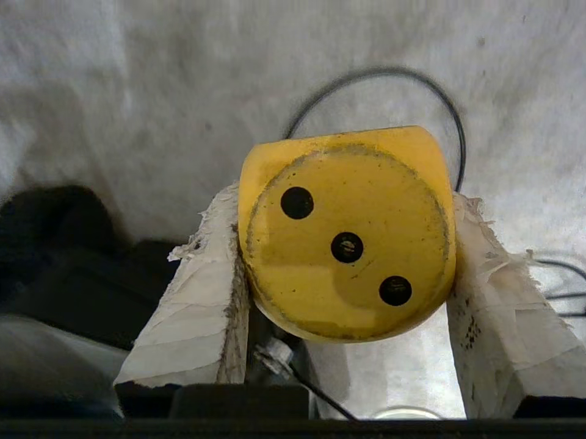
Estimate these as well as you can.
Give me the range from the camera to the point at x=117, y=323. Report lengths in millimeters.
295 mm
Estimate how far from the lens the point at x=24, y=245 is. Report lengths in millimeters.
344 mm
how far is it the point at x=31, y=131 to the point at x=24, y=245
Report lengths in millimeters.
180 mm
Say whether the point at x=353, y=384 sits closer to the lens than the point at x=196, y=150 does.
No
Do you think the point at x=179, y=235 or the point at x=193, y=49 is closer to the camera?
The point at x=193, y=49
In this image, is the point at x=31, y=131 over 200 mm away from the camera?
Yes
